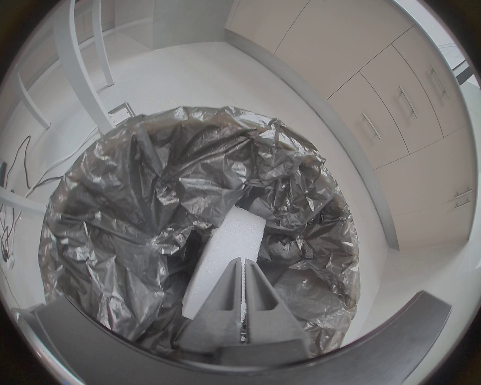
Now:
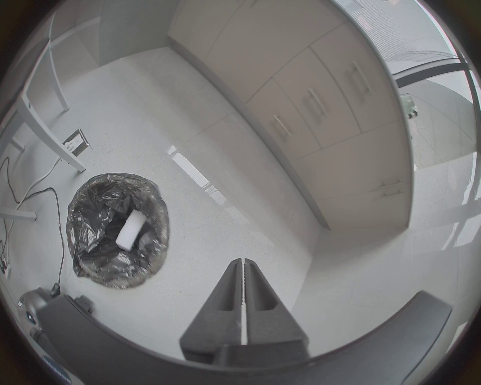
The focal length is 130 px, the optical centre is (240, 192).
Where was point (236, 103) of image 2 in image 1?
[310, 101]
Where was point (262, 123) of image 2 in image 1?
[346, 123]
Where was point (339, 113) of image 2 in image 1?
[424, 114]
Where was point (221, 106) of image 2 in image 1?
[296, 102]
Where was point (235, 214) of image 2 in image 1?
hidden
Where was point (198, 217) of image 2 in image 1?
hidden
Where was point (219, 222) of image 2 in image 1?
hidden
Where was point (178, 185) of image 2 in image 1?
hidden
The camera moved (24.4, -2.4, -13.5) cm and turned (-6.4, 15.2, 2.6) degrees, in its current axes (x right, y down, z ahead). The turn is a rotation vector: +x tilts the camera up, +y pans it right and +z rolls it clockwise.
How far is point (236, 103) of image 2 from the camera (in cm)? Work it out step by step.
Same point in image 1: (310, 101)
Lens distortion: too large to triangulate
Depth by eye ≈ 74.0 cm
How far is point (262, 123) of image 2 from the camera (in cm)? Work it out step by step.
Same point in image 1: (346, 123)
Lens distortion: too large to triangulate
Depth by eye ≈ 70.2 cm
